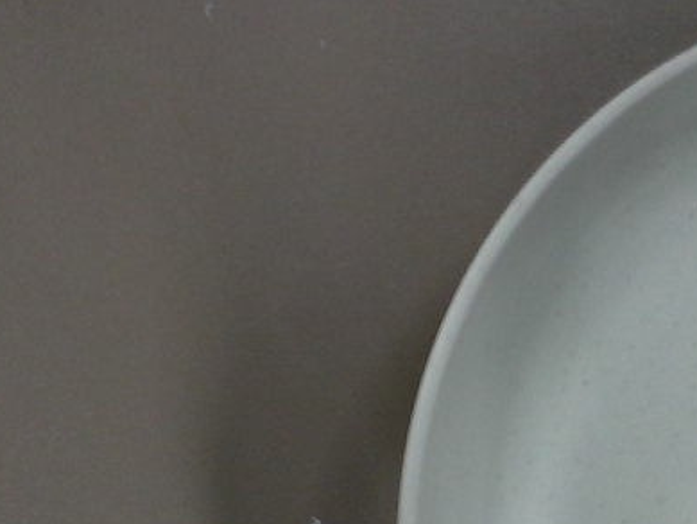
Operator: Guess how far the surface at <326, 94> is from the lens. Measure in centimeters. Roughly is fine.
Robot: 17 centimeters
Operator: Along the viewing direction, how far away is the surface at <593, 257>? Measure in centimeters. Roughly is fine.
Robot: 16 centimeters
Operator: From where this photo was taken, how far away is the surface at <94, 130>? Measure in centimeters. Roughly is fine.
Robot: 17 centimeters
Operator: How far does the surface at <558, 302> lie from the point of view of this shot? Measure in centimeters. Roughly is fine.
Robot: 16 centimeters
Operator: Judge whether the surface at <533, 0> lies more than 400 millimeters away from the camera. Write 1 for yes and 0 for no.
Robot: 0
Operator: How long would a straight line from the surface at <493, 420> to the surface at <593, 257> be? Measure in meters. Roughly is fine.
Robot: 0.04 meters
